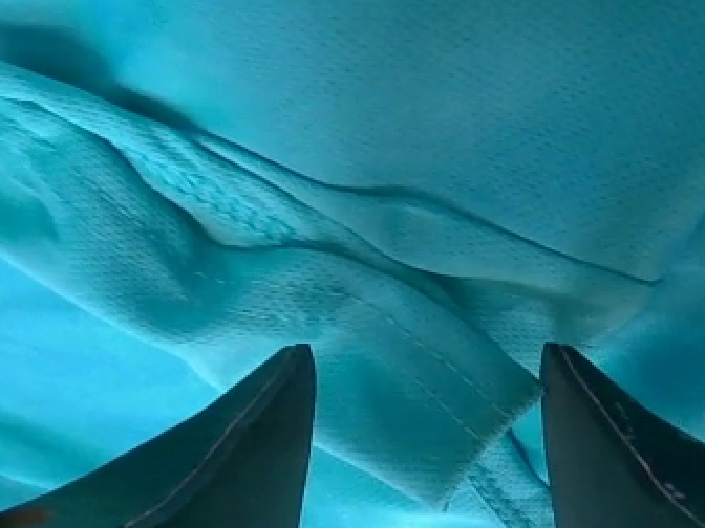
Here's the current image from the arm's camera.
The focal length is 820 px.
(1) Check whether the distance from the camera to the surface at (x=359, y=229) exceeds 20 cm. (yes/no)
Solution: no
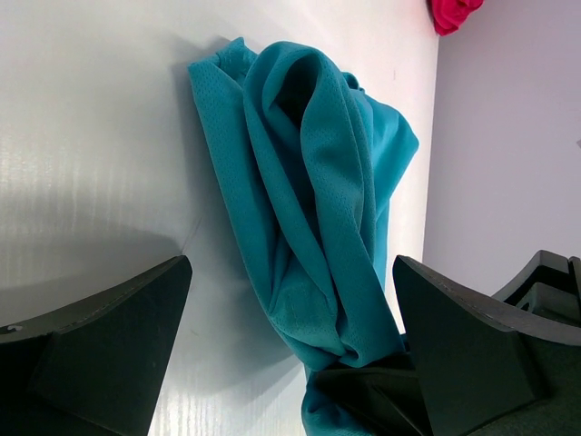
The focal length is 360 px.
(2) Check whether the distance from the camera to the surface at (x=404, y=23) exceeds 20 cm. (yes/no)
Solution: yes
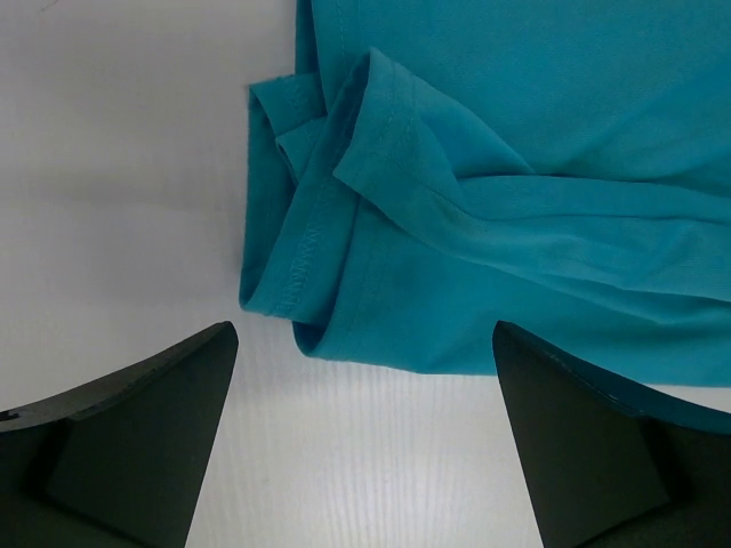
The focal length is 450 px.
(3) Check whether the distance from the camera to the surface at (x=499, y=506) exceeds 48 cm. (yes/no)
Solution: no
